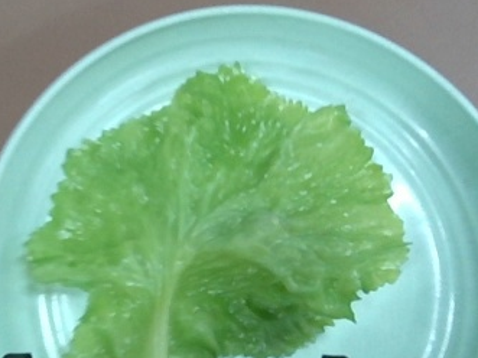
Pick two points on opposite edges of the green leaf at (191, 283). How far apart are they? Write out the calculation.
Real size ≈ 10.2 cm
Endpoints: (64, 169), (272, 356)
Size in the image = √((272 − 64)² + (356 − 169)²) = 280 px
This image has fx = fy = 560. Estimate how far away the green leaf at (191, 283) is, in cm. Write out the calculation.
Depth = focal length × real size ÷ size in the image = 560 × 10.2 ÷ 280 = 20.4 cm
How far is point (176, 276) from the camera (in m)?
0.190
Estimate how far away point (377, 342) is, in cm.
20.1
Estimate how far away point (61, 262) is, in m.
0.197
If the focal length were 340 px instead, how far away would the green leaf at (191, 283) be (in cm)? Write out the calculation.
Depth = focal length × real size ÷ size in the image = 340 × 10.2 ÷ 280 = 12.4 cm
